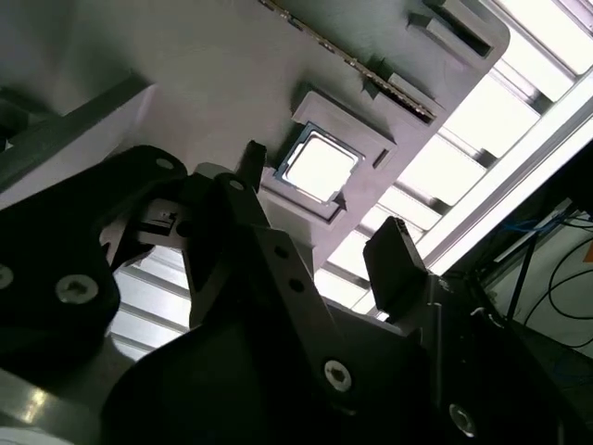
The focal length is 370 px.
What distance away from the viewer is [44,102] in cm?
19.4

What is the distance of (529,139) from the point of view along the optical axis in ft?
0.705

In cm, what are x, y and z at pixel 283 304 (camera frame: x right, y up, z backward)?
(-0.2, -1.7, -7.3)

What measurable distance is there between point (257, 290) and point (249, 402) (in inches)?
0.97

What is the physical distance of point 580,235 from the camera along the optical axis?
112.4cm

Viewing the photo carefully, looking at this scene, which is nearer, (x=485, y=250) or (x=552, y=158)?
(x=552, y=158)

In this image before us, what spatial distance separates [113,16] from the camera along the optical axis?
0.172 m

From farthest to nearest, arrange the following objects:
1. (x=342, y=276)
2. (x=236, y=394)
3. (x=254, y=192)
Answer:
(x=342, y=276), (x=254, y=192), (x=236, y=394)

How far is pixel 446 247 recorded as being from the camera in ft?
0.849

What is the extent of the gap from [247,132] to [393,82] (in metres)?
0.081

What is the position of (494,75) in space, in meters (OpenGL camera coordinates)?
(0.107, 0.078, -0.195)

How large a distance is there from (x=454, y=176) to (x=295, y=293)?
0.608 ft

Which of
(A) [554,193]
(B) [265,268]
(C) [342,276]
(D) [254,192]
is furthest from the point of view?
(A) [554,193]

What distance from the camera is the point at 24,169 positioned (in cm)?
10.5

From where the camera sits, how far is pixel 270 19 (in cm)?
17.2

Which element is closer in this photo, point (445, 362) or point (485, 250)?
point (445, 362)

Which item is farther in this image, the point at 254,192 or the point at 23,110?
the point at 23,110

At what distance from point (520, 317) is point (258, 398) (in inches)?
61.59

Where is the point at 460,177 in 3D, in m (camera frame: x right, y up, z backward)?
(0.103, 0.027, -0.228)

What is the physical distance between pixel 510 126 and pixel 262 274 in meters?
0.196

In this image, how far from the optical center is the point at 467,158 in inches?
8.70

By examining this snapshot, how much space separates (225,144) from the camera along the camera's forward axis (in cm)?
20.7

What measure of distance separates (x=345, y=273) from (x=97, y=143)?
0.184m
